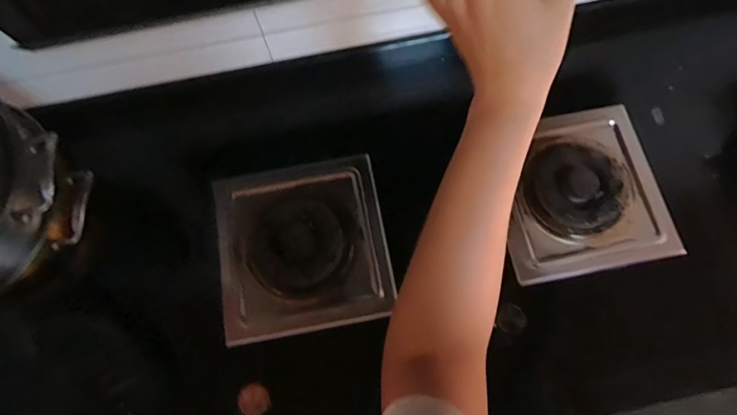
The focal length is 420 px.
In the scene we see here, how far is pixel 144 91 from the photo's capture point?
1.951ft

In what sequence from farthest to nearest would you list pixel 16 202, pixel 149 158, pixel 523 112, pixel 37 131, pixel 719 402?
pixel 719 402
pixel 149 158
pixel 37 131
pixel 16 202
pixel 523 112

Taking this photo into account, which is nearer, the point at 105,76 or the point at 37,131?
the point at 37,131

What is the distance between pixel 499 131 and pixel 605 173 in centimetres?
36.2

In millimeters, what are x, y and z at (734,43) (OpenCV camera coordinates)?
(622, -278, 723)

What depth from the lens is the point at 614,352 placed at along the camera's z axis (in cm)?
66.0

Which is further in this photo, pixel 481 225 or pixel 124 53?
pixel 124 53

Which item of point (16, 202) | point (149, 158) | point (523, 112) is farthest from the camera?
point (149, 158)

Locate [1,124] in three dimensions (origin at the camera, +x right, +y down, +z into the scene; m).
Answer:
(-0.382, -0.087, 0.442)

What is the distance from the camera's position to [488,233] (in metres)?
0.329

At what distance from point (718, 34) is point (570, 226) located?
47.8 centimetres

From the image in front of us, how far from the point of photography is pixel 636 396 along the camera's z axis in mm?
624

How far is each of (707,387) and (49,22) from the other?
0.914 m

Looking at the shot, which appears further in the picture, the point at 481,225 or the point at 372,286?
the point at 372,286

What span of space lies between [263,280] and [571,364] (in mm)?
508

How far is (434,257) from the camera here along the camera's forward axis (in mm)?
333

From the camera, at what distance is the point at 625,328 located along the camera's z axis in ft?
2.154

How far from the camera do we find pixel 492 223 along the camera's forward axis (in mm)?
329

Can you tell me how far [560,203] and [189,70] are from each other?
0.550 meters

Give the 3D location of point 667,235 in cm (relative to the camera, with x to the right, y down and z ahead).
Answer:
(41.1, 3.8, 58.3)

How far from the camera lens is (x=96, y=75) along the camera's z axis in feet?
1.876

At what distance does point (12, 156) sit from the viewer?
1.453 feet

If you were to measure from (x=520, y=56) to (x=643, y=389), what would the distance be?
583mm
